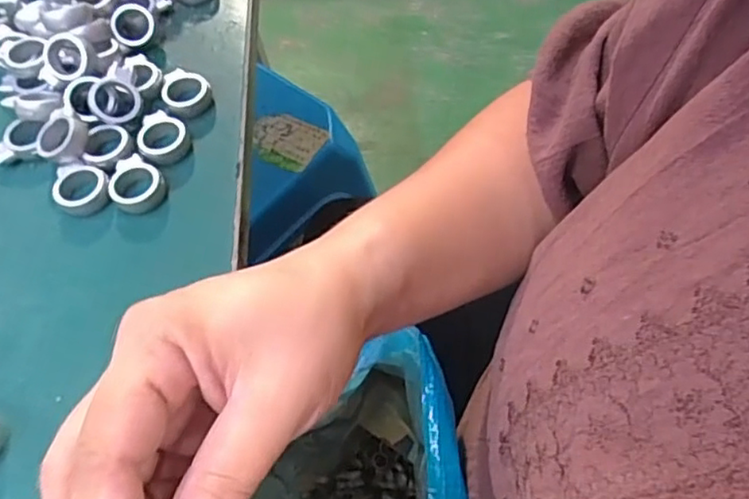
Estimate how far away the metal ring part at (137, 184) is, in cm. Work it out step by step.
Edges: (136, 154), (136, 214)
Physical size ~ 3.1 cm
Apparent size = 214 - 154 = 60 px
Focal length ~ 610 px
Distance = focal length * physical size / apparent size = 610 * 3.1 / 60 = 31.5 cm
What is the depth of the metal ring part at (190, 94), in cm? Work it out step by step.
Edges: (160, 94), (212, 94)
Physical size ~ 3.0 cm
Apparent size = 212 - 160 = 52 px
Distance = focal length * physical size / apparent size = 610 * 3.0 / 52 = 35.2 cm
